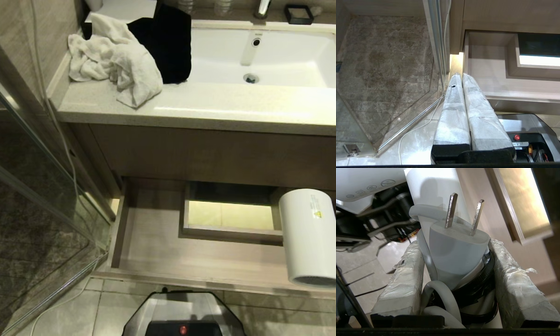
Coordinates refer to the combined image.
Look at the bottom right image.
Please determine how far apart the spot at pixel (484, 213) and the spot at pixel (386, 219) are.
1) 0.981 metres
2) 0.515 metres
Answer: 2
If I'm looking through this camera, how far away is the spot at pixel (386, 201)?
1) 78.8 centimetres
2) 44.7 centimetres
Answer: 1
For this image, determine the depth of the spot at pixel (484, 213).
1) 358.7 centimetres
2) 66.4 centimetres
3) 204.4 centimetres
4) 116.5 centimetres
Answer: 2
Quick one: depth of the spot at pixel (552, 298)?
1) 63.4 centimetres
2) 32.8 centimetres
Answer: 1
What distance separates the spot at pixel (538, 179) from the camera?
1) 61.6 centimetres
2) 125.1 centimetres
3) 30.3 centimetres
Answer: 1
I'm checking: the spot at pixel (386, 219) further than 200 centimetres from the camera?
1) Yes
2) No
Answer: 2
